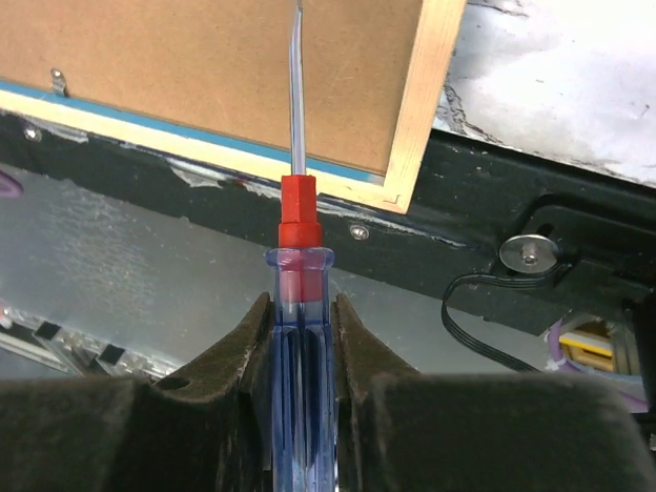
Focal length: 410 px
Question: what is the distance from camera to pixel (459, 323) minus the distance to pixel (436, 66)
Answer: By about 143 millimeters.

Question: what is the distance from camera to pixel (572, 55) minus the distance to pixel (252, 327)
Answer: By about 47 millimeters.

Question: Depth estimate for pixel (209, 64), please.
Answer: About 196 millimeters from the camera.

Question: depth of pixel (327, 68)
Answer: Depth: 179 millimeters.

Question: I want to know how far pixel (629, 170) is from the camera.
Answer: Around 177 millimeters.

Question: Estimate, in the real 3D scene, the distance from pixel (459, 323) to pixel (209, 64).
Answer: Approximately 232 millimeters.

